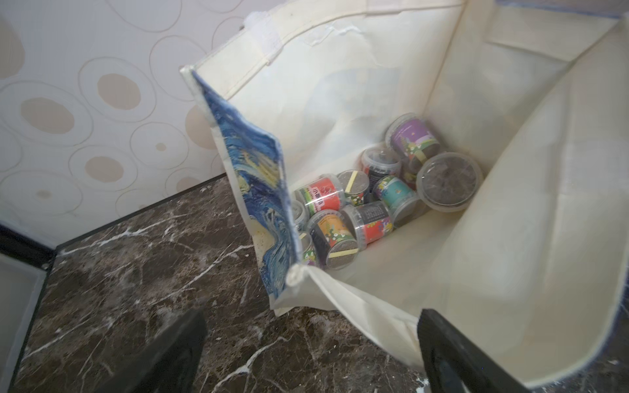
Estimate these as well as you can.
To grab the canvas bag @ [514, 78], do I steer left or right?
Going by the photo, right.
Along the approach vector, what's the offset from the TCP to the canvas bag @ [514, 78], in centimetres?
About 16.5cm.
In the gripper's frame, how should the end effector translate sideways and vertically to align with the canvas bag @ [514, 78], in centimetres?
It's 18.8cm right and 8.7cm up in the gripper's frame.
